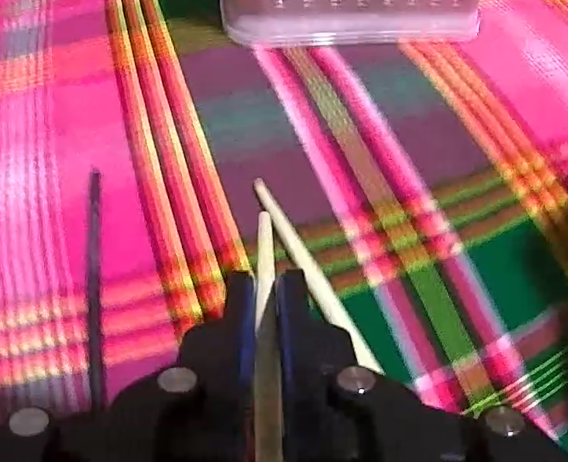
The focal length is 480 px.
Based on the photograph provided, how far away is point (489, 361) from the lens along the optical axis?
152 mm

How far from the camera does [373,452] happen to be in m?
0.070

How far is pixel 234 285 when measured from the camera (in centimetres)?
11.4

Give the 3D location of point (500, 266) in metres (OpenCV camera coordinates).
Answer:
(0.082, 0.015, 0.170)

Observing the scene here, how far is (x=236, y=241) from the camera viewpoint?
16.9cm

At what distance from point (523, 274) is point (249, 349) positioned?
123mm

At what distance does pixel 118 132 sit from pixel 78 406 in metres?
0.112

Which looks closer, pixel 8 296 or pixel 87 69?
pixel 8 296

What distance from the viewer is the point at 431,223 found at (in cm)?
17.8

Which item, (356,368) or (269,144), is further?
(269,144)

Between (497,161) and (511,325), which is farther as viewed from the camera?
(497,161)

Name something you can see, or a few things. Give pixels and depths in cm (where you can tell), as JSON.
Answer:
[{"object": "plaid cloth", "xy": [34, 12], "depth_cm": 23.2}, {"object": "pale chopstick", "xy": [267, 405]}]

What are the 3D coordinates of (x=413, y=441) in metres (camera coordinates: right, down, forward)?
(0.020, 0.034, 0.070)

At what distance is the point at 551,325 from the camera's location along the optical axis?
0.158 metres

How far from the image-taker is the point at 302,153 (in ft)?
0.627

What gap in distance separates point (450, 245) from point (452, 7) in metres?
0.139

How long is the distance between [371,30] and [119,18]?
13.6 centimetres

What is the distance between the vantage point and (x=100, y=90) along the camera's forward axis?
0.664ft
